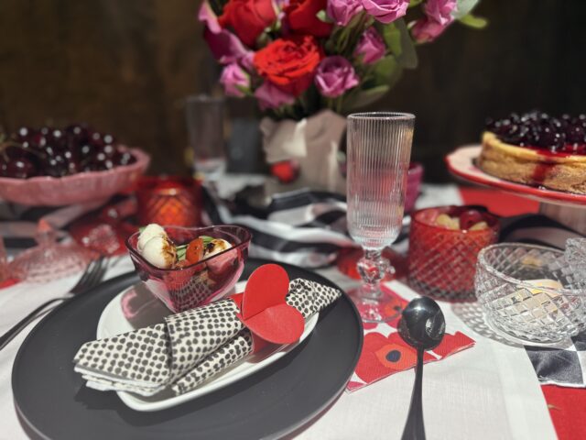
**Question:** What is the depth value of the food in glass bowl at pixel 189,262?
**Answer:** approximately 467mm

**Question:** What is the depth value of the black and white checkered napkin at pixel 183,346?
**Answer:** approximately 404mm

**Question:** What is the depth value of the clear drinking glass at pixel 376,199?
**Answer:** approximately 519mm

**Question:** What is the depth value of the red glass candle holder at pixel 446,254?
**Answer:** approximately 545mm

**Question:** What is the depth value of the white plate at pixel 153,313?
**Answer:** approximately 494mm

**Question:** What is the depth value of pixel 24,148?
**Answer:** approximately 617mm

**Question:** distance the black and white checkered napkin at pixel 183,346 and the clear drinking glass at pixel 376,199
**Answer:** approximately 221mm

